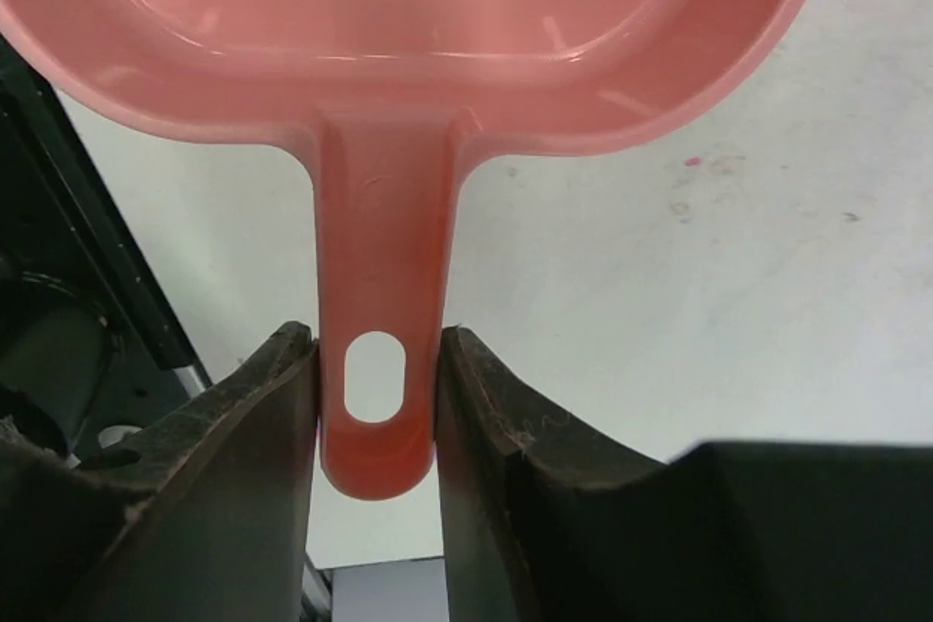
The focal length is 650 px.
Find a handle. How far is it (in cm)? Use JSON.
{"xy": [385, 186], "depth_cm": 12.1}
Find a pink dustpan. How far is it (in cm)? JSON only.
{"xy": [408, 38], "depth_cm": 13.4}
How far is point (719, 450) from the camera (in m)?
0.034
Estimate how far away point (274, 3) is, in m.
0.131
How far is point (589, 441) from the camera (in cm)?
8.1
